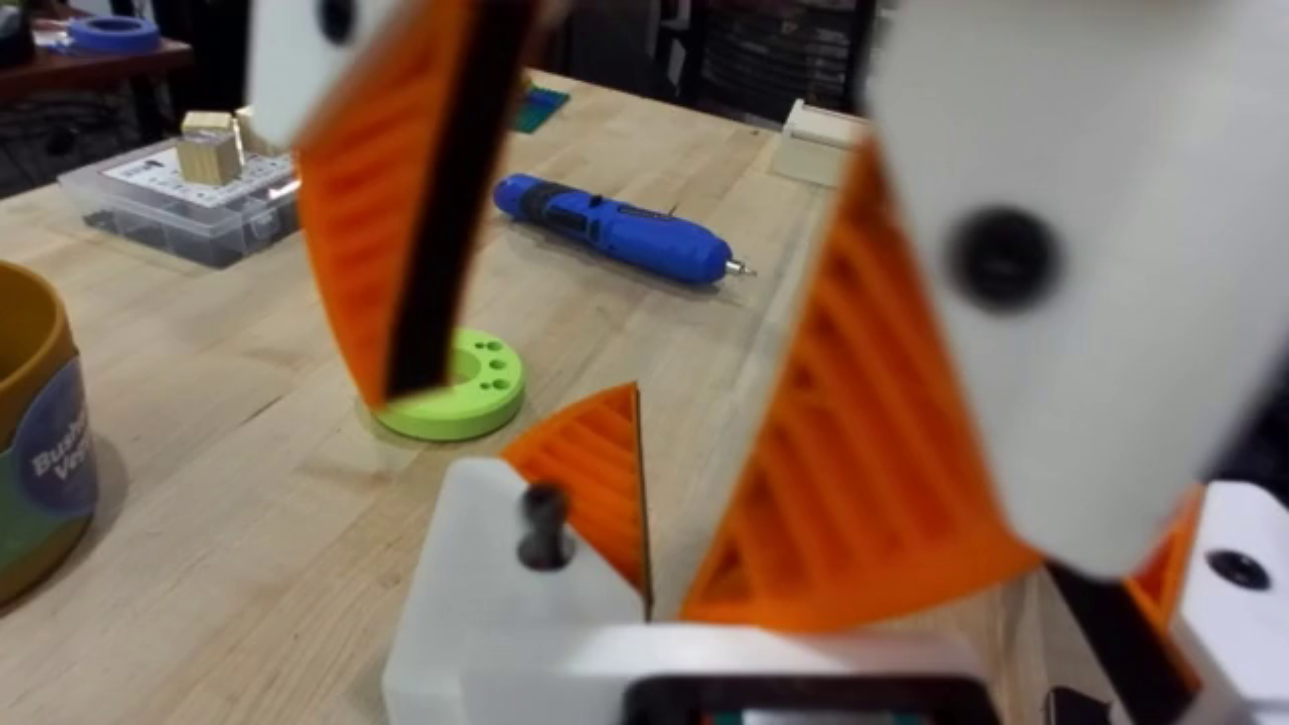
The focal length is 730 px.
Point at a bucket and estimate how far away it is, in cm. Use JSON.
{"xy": [37, 454], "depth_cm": 26.6}
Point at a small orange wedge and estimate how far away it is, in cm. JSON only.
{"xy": [587, 484], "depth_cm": 18.1}
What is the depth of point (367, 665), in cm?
28.6
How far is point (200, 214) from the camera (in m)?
0.497
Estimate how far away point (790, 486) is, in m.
0.121
